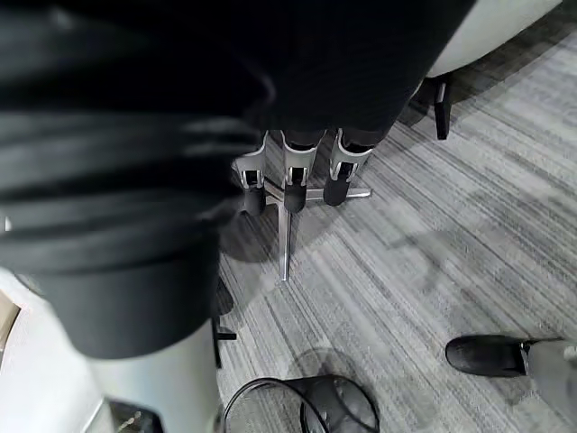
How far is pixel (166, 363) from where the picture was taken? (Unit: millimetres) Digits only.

65

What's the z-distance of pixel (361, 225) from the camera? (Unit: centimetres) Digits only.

69.4

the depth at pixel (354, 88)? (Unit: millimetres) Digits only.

63

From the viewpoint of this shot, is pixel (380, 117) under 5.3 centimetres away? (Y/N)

N

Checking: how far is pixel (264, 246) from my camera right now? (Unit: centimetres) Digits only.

87.4

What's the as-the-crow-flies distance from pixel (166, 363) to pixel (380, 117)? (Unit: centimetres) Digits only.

8.4

